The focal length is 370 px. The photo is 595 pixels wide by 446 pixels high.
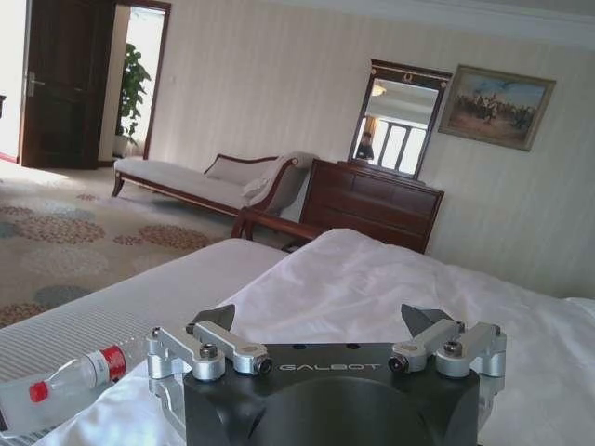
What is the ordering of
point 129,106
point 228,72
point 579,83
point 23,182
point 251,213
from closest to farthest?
1. point 251,213
2. point 579,83
3. point 23,182
4. point 228,72
5. point 129,106

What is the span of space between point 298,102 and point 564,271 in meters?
2.954

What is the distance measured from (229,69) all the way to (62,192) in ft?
6.711

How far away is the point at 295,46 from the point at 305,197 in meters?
1.553

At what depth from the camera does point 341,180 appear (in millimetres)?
3255

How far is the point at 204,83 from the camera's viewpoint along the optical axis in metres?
3.980

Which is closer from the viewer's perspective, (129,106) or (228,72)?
(228,72)

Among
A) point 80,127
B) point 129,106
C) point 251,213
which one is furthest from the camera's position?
point 129,106

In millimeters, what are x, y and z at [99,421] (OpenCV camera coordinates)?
(-221, 214, 402)

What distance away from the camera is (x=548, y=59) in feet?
10.107

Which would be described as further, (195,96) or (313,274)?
(195,96)

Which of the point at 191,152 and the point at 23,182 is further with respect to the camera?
the point at 191,152

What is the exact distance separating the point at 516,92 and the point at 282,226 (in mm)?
2628

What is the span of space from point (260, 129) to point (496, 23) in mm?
2353

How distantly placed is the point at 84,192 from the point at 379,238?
9.288ft

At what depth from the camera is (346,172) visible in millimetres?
3234

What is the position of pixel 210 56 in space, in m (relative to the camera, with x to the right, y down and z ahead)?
(-0.950, -1.841, 3.913)

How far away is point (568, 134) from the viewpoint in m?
3.121

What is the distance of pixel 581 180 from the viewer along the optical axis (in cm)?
314.2

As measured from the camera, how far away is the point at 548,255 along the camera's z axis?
10.816 ft

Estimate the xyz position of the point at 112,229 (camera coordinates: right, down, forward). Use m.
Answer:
(-1.423, 0.010, 2.790)

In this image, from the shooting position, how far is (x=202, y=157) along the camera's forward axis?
411.6 cm

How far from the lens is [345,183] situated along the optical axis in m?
3.249
